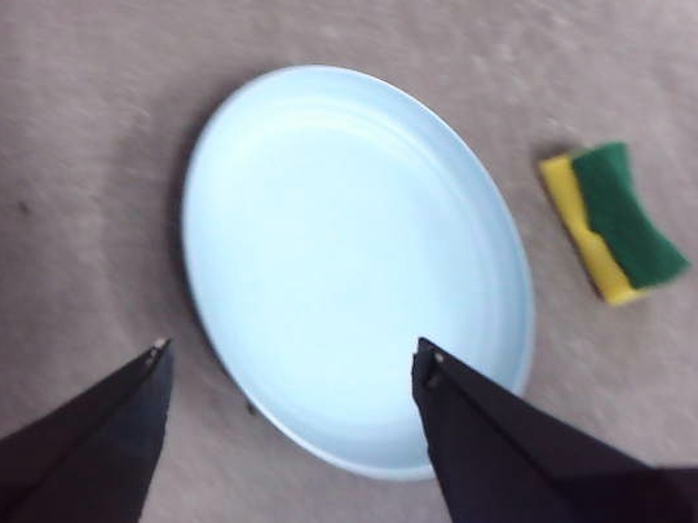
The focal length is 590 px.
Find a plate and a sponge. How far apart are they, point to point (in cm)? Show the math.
Plate: pixel (349, 233), depth ≈ 31.2 cm
Sponge: pixel (630, 258), depth ≈ 37.3 cm
Gap across the image ≈ 18.4 cm
Depth gap = 37.3 - 31.2 = 6.1 cm
Straight-line distance = √(gap across the image² + depth gap²) = √(18.4² + 6.1²) = 19.4 cm
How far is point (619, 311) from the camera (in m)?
0.409
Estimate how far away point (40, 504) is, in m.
0.077
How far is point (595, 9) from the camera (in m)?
0.544
